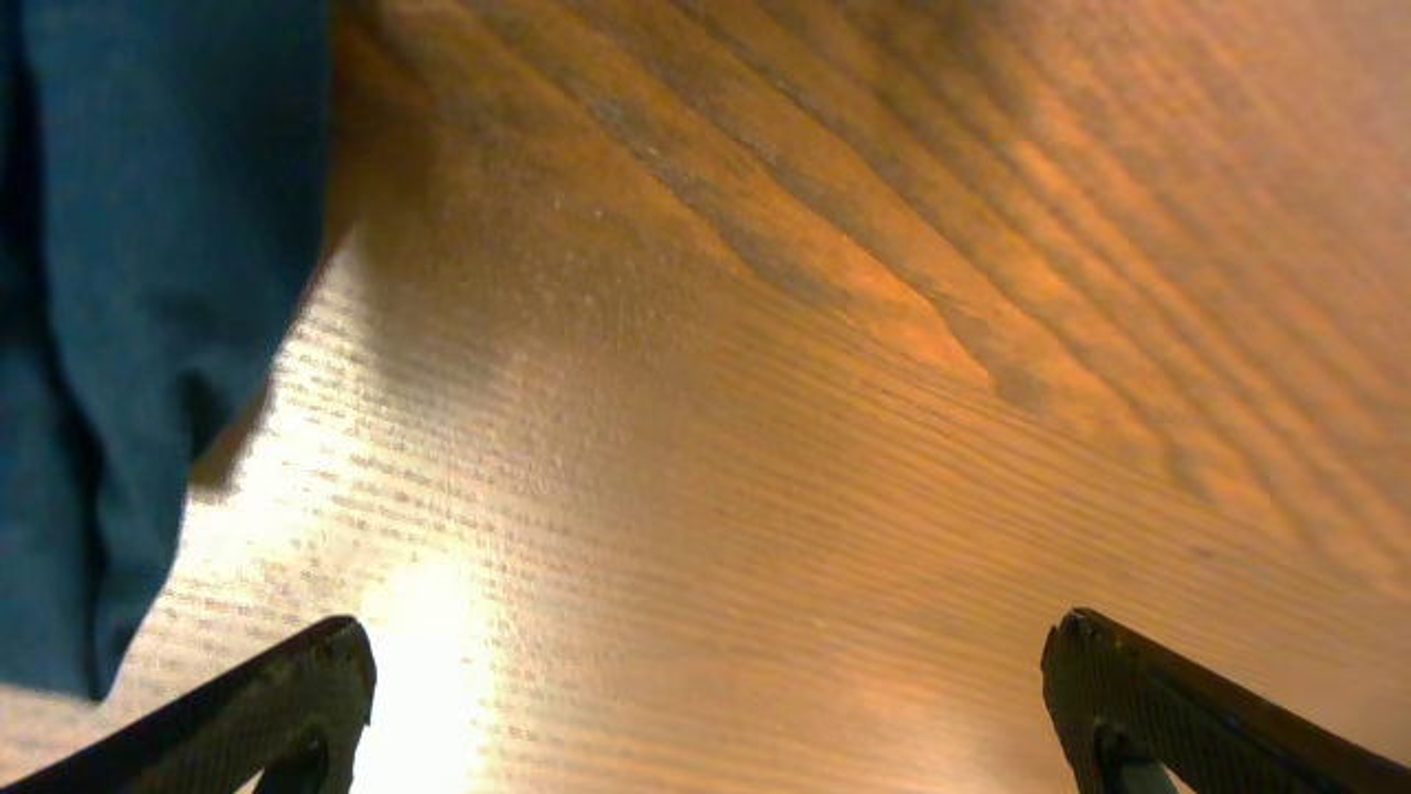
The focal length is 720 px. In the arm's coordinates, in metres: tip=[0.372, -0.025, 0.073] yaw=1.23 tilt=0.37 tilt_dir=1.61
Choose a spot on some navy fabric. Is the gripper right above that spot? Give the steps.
Navy fabric: pixel (164, 91)
Where the gripper would land: (587, 431)
Offset right in the picture ≈ -0.069 m
Offset up in the picture ≈ 0.071 m
Picture right, in the arm's axes = (cos(yaw), sin(yaw)) = (cos(1.23), sin(1.23)) = (0.334, 0.942)
Picture up, in the arm's axes = (-sin(yaw), cos(yaw)) = (-0.942, 0.334)
Move = offset right × picture right + offset up × picture up = -0.069 × (0.334, 0.942) + 0.071 × (-0.942, 0.334) = (-0.090, -0.041) m
Goal = tip + move = (0.372, -0.025) + (-0.090, -0.041) = (0.282, -0.066) m
Distance to move = √((-0.090)² + (-0.041)²) = 0.099 m
Lined up (within 0.02 m)? 0.099 ≥ 0.02, so no
